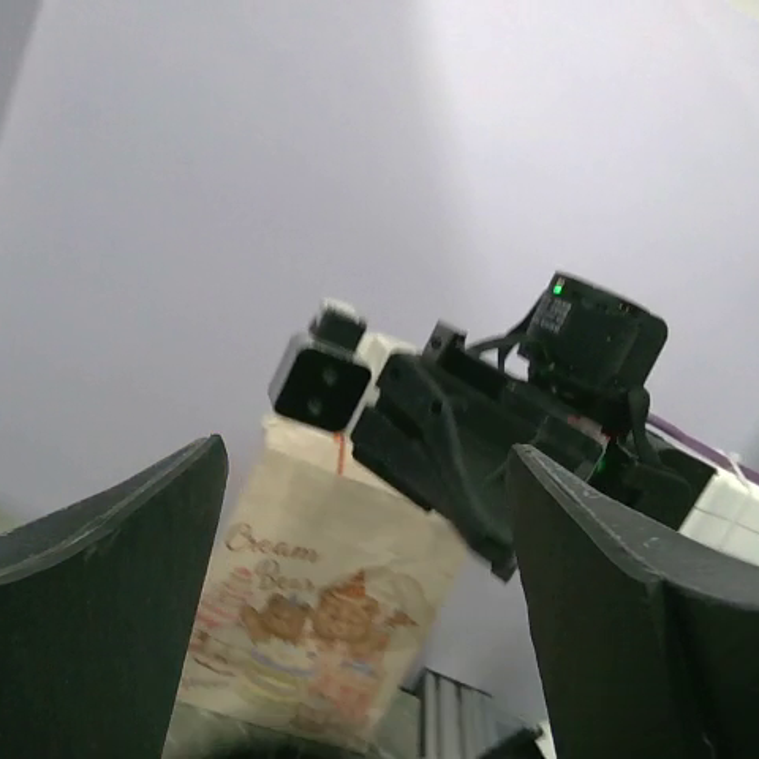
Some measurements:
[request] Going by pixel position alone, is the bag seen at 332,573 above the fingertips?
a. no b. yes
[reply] a
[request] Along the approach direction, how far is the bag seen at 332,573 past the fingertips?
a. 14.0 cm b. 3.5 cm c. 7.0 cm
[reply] a
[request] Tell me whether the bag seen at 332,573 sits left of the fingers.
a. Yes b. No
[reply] a
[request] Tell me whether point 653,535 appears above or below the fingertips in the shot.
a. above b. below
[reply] b
